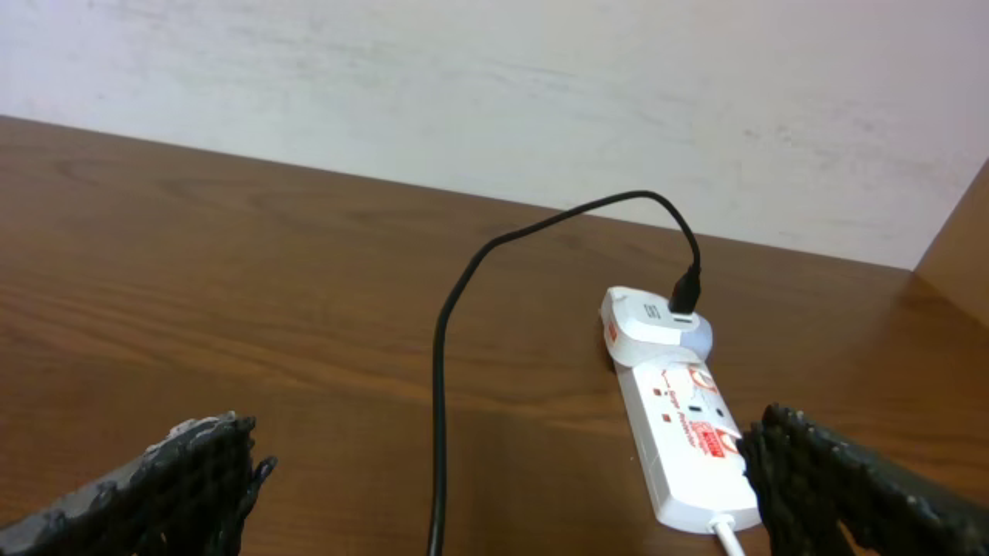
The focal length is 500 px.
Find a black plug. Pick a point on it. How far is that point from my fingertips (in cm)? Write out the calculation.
Where the fingertips would meet: pixel (488, 459), depth ≈ 9.5 cm
Black plug: pixel (685, 295), depth ≈ 34.3 cm
Forward = object depth − fingertip depth = 34.3 − 9.5 = 24.8 cm
Right of the fingertips ≈ 13.4 cm
Down from the fingertips ≈ -2.1 cm
Distance = √(forward² + right² + down²) = √(24.8² + 13.4² + (-2.1)²) = 28.3 cm
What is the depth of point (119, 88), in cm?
57.0
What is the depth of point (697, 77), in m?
0.54
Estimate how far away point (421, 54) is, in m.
0.54
